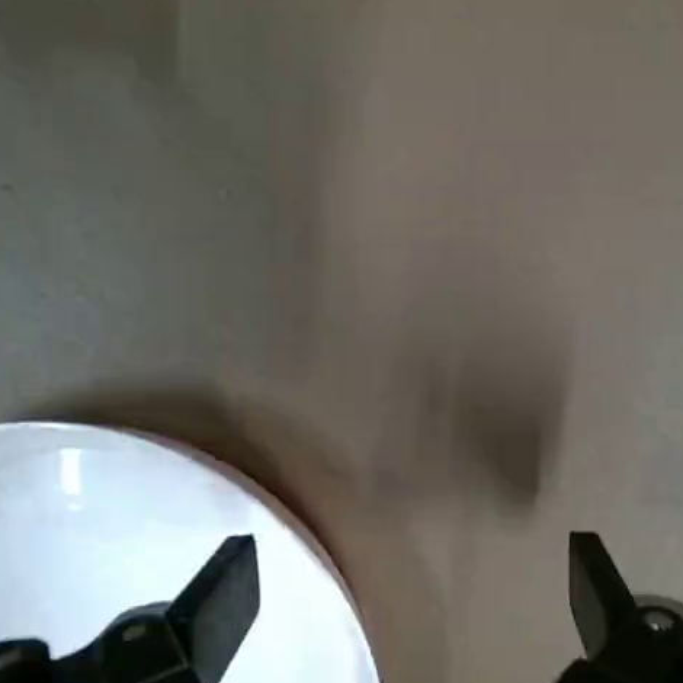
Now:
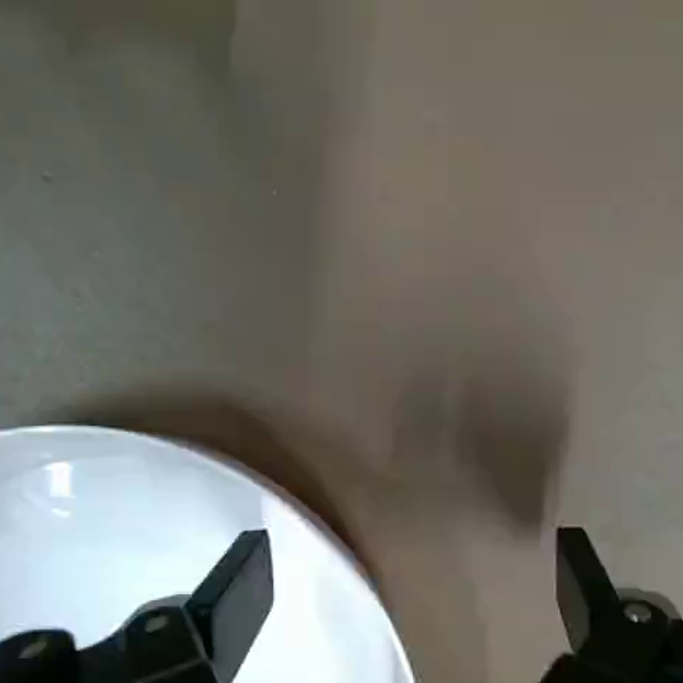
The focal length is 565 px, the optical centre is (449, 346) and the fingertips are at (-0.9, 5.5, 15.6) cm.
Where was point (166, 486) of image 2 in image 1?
[148, 481]
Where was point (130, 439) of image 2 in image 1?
[112, 436]
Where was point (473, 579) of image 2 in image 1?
[455, 572]
